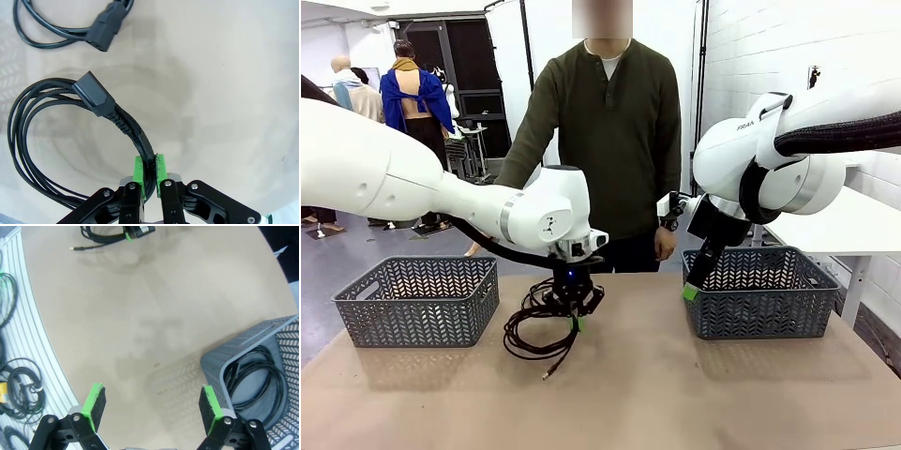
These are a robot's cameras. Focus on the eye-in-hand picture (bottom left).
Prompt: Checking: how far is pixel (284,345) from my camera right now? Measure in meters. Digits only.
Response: 0.303

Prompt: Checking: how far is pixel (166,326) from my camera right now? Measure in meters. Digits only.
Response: 0.328

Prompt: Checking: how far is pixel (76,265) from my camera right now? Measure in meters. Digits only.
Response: 0.321

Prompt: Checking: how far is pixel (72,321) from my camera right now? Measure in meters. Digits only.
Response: 0.328

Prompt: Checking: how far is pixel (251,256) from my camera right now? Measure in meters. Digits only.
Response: 0.318

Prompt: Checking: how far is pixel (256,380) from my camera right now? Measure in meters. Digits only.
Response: 0.331

